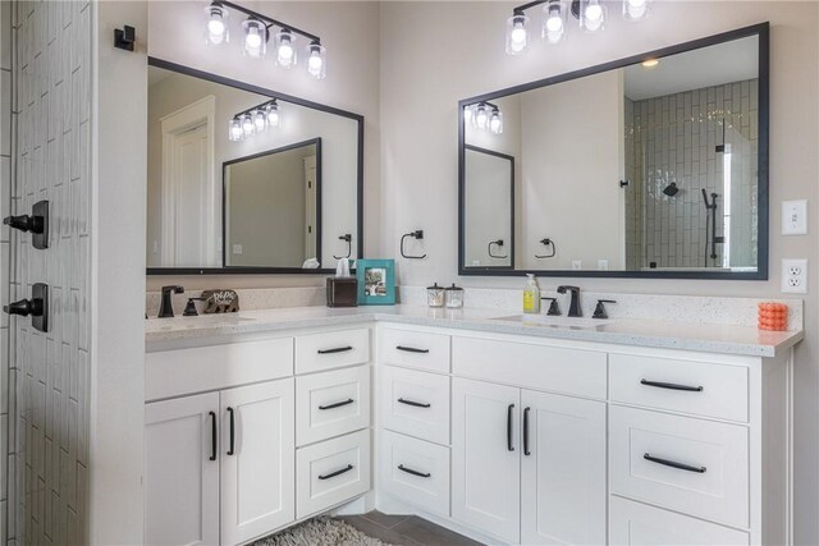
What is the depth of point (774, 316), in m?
1.712
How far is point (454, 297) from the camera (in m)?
2.562
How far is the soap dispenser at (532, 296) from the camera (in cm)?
230.1
